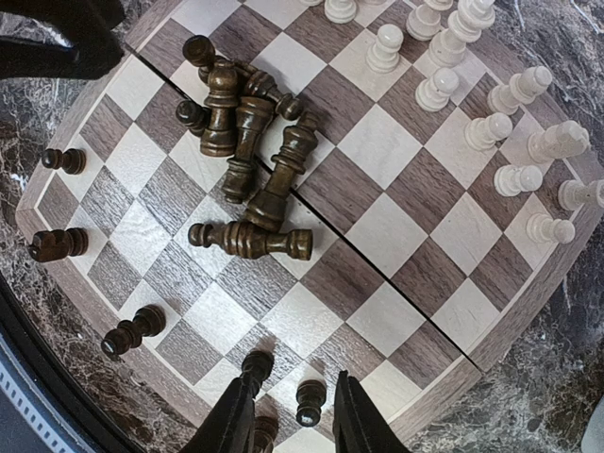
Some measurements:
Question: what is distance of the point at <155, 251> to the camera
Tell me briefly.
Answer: The point at <155, 251> sits about 6.3 inches away.

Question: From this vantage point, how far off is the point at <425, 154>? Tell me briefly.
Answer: 5.6 inches, roughly.

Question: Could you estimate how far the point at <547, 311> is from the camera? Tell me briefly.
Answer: Its depth is about 6.5 inches.

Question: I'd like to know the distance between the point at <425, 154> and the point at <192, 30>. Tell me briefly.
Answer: 5.5 inches

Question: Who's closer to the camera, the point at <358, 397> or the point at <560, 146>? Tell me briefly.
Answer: That's the point at <358, 397>.

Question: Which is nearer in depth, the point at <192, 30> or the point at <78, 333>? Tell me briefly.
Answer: That would be the point at <192, 30>.

